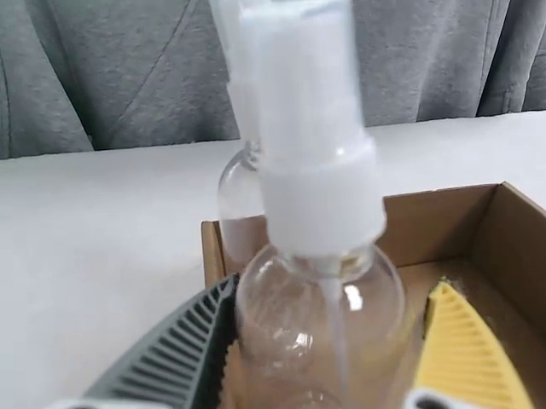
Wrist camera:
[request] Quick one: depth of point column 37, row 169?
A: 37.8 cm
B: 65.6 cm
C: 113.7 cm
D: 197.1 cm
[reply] A
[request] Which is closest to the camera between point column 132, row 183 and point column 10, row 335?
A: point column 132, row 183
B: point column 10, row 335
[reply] B
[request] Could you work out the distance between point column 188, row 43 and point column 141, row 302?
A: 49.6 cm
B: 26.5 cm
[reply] B
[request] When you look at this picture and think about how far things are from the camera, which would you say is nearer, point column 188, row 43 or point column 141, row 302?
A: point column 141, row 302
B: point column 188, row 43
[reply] A
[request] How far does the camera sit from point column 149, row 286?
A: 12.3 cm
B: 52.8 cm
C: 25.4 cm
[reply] C
